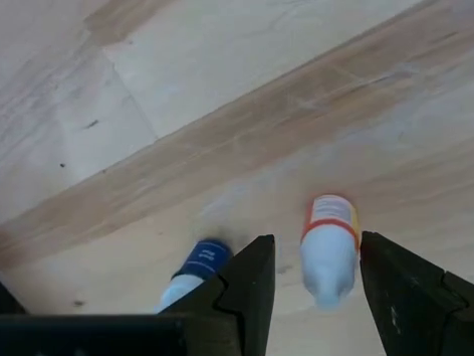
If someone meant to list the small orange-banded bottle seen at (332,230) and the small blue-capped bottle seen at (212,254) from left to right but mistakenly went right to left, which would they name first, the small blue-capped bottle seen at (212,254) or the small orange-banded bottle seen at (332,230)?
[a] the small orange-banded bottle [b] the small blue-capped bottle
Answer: [a] the small orange-banded bottle
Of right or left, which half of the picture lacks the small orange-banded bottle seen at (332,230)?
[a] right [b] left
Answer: [b] left
